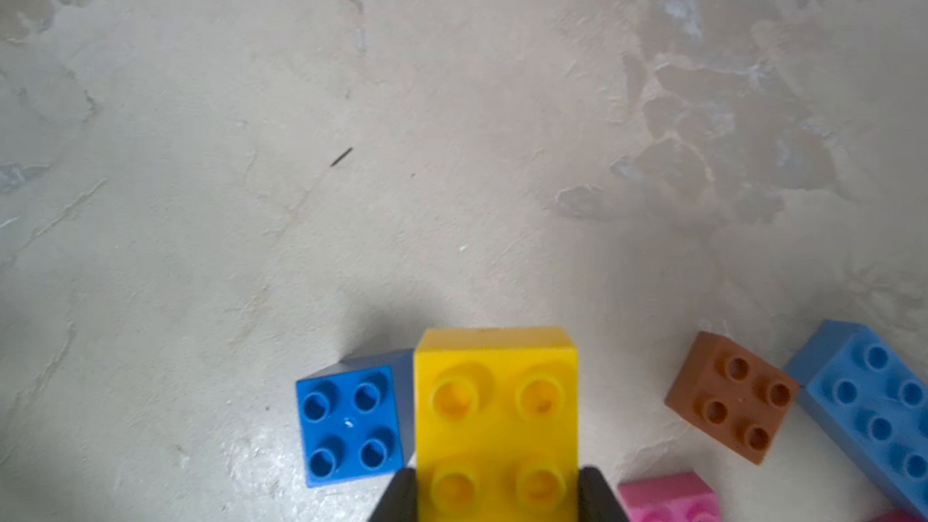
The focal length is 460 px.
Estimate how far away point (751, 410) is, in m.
0.17
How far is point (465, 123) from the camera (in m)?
0.20
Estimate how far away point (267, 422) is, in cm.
18.7
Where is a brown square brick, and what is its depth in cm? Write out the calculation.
Pixel: (731, 398)
Edges: (708, 434), (755, 356)
Size in the image = sqrt((755 - 708)^2 + (434 - 356)^2) = 91 px
Actual size ≈ 3.1 cm
Depth = focal length * actual size / size in the image = 460 * 3.1 / 91 = 15.7 cm
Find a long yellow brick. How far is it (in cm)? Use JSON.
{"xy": [494, 394], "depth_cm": 8.7}
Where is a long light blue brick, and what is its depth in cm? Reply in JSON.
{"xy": [895, 422], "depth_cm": 16.5}
